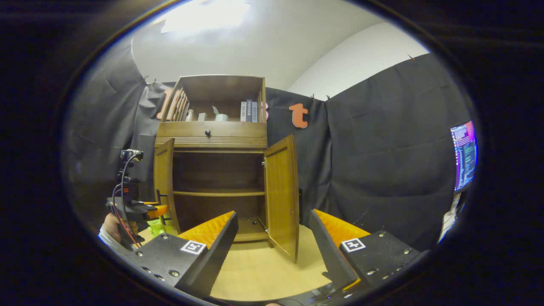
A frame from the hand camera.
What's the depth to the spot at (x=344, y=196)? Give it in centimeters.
approx. 102cm
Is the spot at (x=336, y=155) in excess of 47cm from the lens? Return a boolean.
true
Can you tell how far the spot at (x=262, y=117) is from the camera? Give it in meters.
approx. 0.71m
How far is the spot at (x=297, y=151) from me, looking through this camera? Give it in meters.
approx. 1.15m
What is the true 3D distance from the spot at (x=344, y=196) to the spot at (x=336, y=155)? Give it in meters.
approx. 0.42m
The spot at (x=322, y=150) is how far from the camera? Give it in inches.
approx. 48in
